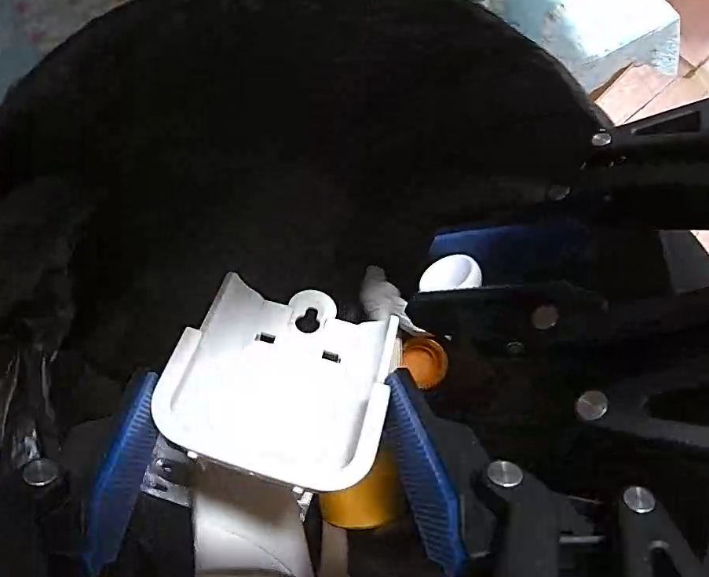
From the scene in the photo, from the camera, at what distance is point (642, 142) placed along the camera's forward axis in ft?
0.41

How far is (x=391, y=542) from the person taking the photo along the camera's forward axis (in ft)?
0.68

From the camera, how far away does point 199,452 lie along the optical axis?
4.00 inches

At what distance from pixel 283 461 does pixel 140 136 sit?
0.331 ft

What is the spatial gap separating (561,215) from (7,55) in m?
0.33

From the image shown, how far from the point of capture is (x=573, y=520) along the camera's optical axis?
7.4 centimetres

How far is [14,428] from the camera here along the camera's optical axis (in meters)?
0.07

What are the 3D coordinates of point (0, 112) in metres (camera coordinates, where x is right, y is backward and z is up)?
(-0.076, -0.079, 0.038)

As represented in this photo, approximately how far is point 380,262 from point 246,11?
0.538ft

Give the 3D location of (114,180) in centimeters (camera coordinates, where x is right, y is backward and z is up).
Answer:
(-7.2, -13.0, 3.2)

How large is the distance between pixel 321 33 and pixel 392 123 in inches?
2.27

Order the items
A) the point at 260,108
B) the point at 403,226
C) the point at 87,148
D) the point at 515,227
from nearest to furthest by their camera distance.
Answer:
the point at 87,148 → the point at 515,227 → the point at 260,108 → the point at 403,226

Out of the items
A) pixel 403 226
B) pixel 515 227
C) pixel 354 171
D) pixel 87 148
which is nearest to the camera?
pixel 87 148

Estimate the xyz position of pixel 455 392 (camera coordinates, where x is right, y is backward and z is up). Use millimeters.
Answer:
(59, -266, -59)

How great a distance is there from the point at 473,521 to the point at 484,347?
0.06 metres

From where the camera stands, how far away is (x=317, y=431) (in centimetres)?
12.0

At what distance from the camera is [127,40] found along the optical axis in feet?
0.33

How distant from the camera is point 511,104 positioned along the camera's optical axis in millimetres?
166

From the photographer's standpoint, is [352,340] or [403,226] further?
[403,226]

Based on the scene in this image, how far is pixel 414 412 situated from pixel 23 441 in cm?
8.4

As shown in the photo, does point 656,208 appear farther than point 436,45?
No

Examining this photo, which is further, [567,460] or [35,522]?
[567,460]

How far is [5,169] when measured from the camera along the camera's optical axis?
0.08m
